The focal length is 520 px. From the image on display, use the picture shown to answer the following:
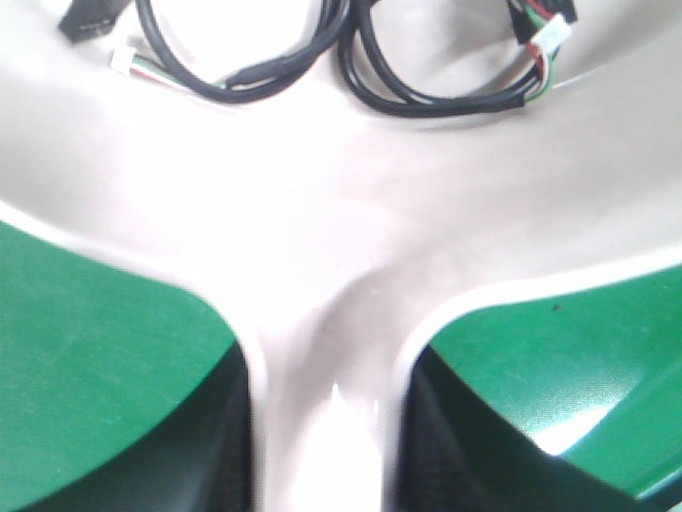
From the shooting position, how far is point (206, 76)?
0.459 feet

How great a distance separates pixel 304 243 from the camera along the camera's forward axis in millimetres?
131

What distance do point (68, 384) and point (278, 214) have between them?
14.1 centimetres

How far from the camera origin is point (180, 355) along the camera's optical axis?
20.3cm

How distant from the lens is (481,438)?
7.0 cm

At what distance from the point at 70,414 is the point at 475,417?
0.203m

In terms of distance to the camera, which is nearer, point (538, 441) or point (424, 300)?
point (424, 300)

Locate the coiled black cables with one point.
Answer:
[431,108]

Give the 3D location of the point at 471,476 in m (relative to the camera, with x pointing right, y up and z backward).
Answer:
(0.018, -0.030, -0.066)

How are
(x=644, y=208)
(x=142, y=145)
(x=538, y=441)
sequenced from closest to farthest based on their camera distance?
(x=644, y=208), (x=142, y=145), (x=538, y=441)

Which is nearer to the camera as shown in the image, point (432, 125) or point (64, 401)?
point (432, 125)

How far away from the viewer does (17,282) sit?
191 mm

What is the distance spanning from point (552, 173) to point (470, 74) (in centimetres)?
3.3

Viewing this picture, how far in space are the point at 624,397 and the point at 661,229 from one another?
0.377ft

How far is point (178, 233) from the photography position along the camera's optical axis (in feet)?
0.417

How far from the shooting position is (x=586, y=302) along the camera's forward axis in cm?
17.8

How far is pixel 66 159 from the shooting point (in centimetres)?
11.9

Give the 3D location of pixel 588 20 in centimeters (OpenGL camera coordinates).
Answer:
(6.6, 5.3, -13.3)
